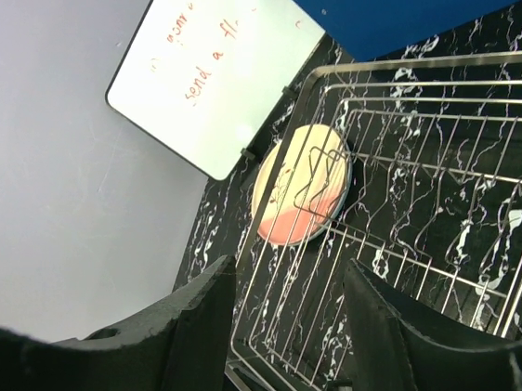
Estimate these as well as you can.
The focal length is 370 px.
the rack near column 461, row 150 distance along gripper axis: 252 millimetres
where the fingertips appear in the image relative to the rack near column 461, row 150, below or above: below
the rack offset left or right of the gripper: right by 202 millimetres
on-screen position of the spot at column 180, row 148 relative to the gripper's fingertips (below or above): above
